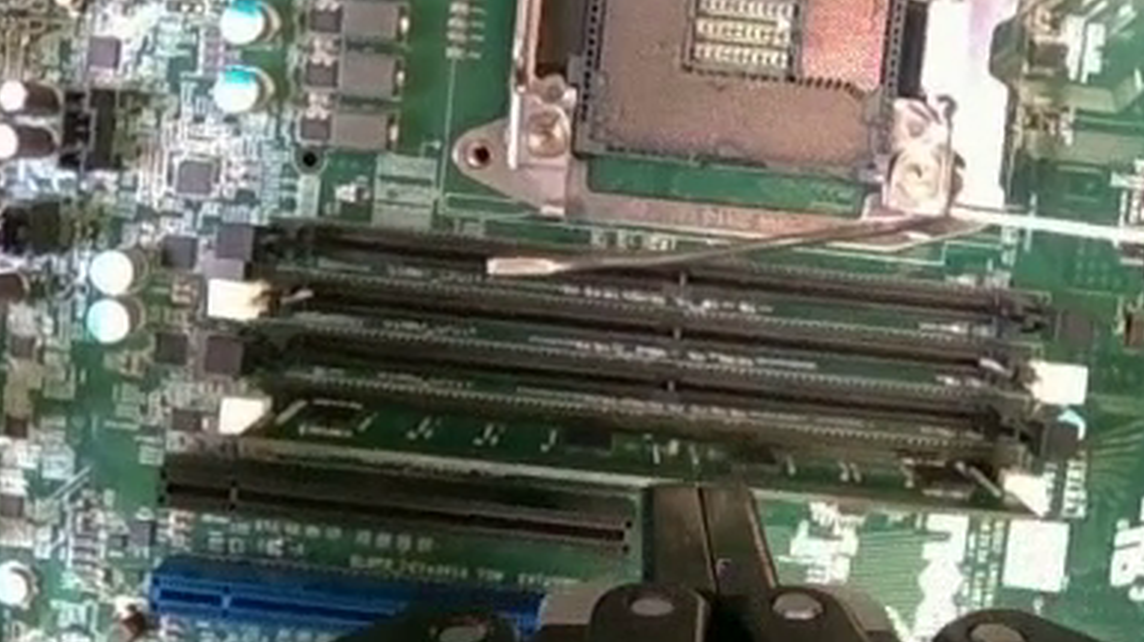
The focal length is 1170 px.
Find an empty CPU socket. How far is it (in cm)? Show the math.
Location: (732, 16)
Opposite edges: (590, 12), (895, 40)
Size in pixels = sqrt((895 - 590)^2 + (40 - 12)^2) = 306 px
True size: about 5.7 cm
Depth = focal length * true size / size in pixels = 1170 * 5.7 / 306 = 21.8 cm
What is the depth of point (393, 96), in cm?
22.0
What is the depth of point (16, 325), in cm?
22.5
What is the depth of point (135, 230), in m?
0.224
